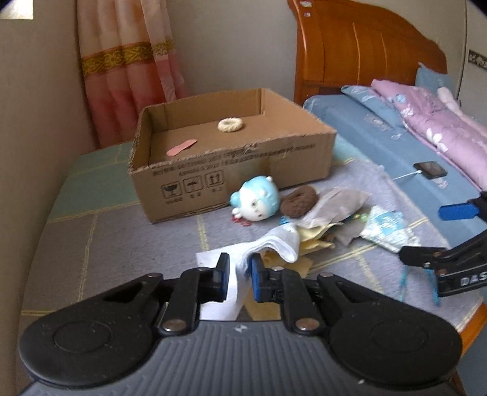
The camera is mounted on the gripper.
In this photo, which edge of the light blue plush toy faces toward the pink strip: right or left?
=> left
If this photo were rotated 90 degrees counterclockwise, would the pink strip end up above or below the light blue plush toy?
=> below
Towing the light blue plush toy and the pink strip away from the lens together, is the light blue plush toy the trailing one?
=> yes
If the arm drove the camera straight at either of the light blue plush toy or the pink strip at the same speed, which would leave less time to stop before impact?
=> the light blue plush toy
